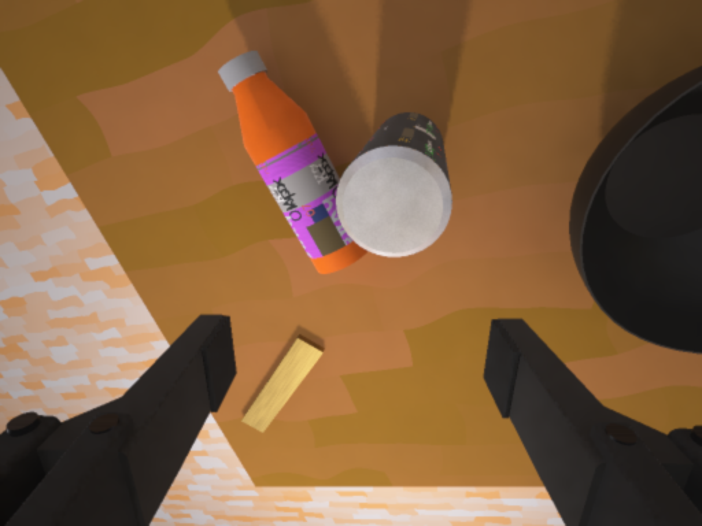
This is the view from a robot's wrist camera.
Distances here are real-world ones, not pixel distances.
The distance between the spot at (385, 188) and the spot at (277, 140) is 11.7 centimetres.
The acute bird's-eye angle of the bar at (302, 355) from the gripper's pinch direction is 60 deg.
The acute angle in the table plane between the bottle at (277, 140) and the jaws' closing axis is 63 deg.
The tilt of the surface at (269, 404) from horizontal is 0 deg.
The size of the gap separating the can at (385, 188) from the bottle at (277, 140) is 2.5 centimetres.
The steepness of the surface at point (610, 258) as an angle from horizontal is 50 deg.
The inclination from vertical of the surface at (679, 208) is 90 deg.
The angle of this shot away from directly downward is 30 deg.
